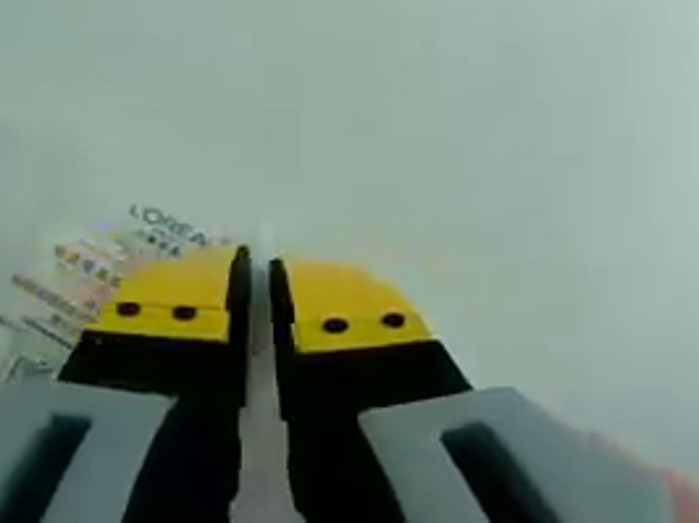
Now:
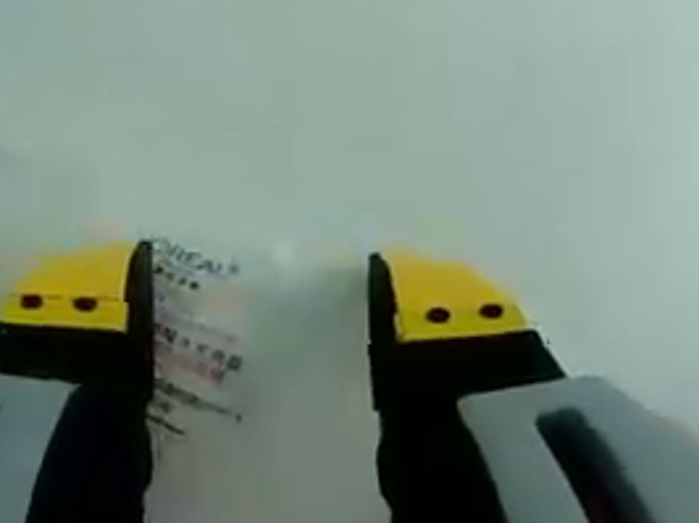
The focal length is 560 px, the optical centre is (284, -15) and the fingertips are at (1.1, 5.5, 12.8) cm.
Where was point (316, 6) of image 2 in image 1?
out of view
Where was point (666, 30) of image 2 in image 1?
[652, 13]
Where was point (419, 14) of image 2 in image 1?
out of view
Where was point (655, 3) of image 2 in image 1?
out of view
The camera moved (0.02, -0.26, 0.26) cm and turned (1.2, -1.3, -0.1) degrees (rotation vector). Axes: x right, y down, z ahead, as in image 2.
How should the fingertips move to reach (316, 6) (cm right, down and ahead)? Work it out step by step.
Same point in image 1: out of view, so can't triangulate
Depth by eye ≈ 20.6 cm
Right of the camera = (x - centre x) × depth / focal length = (316 - 284) × 20.6 / 560 = 1.2 cm
Down from the camera = (y - centre y) × depth / focal length = (6 - (-15)) × 20.6 / 560 = 0.8 cm
From the fingertips = (right, down, depth) - fingertips = (1.2, 0.8, 20.6) - (1.1, 5.5, 12.8) = (0.1, -4.7, 7.8) cm
Would closing now pinch that exact spot? no
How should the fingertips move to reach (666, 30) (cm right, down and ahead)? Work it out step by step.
Same point in image 1: (652, 13)
Lens distortion: too large to triangulate
Depth by eye ≈ 20.2 cm
Right of the camera ≈ 16.7 cm
Down from the camera ≈ 2.0 cm
From the fingertips = (right, down, depth) - fingertips = (16.7, 2.0, 20.2) - (1.1, 5.5, 12.8) = (15.6, -3.5, 7.4) cm
Would closing now pinch that exact spot? no
